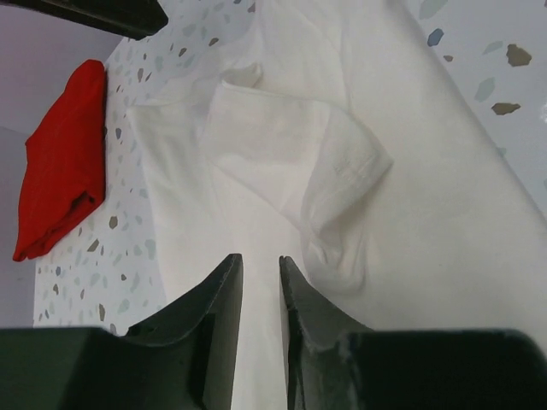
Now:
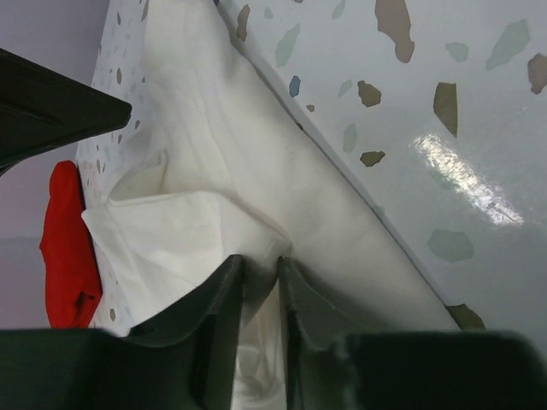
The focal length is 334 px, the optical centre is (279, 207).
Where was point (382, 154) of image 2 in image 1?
[517, 106]
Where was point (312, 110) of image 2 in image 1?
[449, 60]
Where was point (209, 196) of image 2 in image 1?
[324, 108]
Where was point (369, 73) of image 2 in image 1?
[524, 39]
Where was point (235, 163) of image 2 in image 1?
[365, 83]
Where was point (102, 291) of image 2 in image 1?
[104, 198]
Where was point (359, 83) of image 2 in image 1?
[510, 45]
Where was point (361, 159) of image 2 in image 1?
[492, 108]
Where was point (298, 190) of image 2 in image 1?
[432, 117]
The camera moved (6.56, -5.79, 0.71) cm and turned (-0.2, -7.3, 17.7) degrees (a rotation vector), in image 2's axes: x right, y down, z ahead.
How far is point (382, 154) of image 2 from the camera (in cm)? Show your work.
Same point in image 1: (517, 106)
Lens distortion: small
With the camera's turn undone = (517, 106) rotated by (0.2, 7.3, -17.7) degrees = (539, 13)
Shift in x = 539 - 382 = 157 px
Pixels from centre = 539 - 279 = 260 px
Depth = (focal length · move right - pixels from centre · move ahead) / shift = (334 · 6.56 - 260 · 0.71) / 157 = (2191.04 - 184.6) / 157 = 2006.44 / 157 = 12.8 cm
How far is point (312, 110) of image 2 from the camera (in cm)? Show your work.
Same point in image 1: (449, 60)
Lens distortion: small
With the camera's turn undone = (449, 60) rotated by (0.2, 7.3, -17.7) degrees = (448, -6)
Shift in x = 448 - 312 = 136 px
Pixels from centre = 448 - 279 = 169 px
Depth = (focal length · move right - pixels from centre · move ahead) / shift = (334 · 6.56 - 169 · 0.71) / 136 = (2191.04 - 119.99) / 136 = 2071.05 / 136 = 15.2 cm
